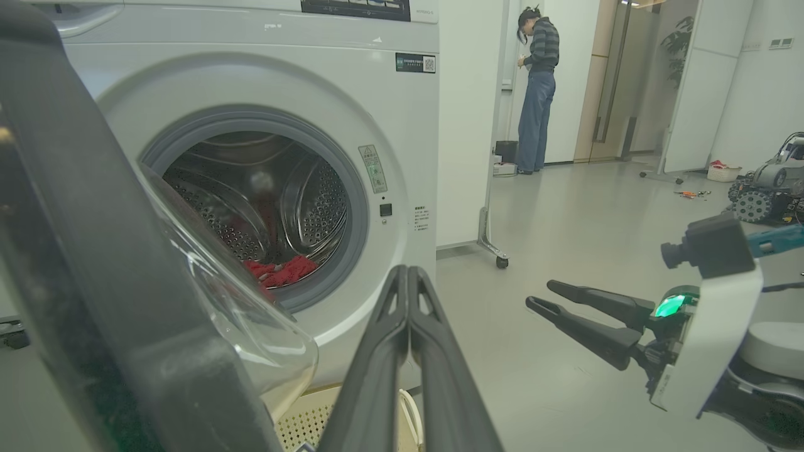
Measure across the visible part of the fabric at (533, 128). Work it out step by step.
True span ≈ 88.5 cm
Opposite edges: (527, 170), (542, 71)
Span in the image = √((542 − 527)² + (170 − 71)²) = 100 px
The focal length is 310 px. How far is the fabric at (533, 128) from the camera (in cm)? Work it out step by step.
Depth = focal length × true span / span in the image = 310 × 88.5 / 100 = 274.4 cm
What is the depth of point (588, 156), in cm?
333.9
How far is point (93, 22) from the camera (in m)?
0.29
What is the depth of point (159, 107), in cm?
35.1
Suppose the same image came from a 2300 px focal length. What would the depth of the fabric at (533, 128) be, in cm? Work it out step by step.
Depth = focal length × true span / span in the image = 2300 × 88.5 / 100 = 2035.5 cm
